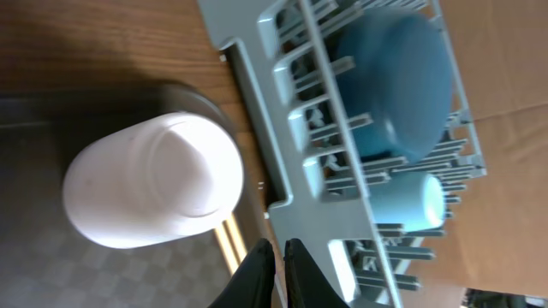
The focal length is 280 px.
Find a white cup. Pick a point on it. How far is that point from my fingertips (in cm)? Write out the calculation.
Where the fingertips would meet: at (273, 253), depth ~ 9.5 cm
White cup: at (152, 185), depth ~ 11.3 cm
Ahead = object depth - fingertip depth = 11.3 - 9.5 = 1.8 cm
Right of the fingertips ~ -4.9 cm
Down from the fingertips ~ -2.1 cm
Straight-line distance = sqrt(ahead**2 + right**2 + down**2) = sqrt(1.8**2 + (-4.9)**2 + (-2.1)**2) = 5.6 cm
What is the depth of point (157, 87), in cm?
21.0
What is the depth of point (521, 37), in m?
0.538
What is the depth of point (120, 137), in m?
0.131
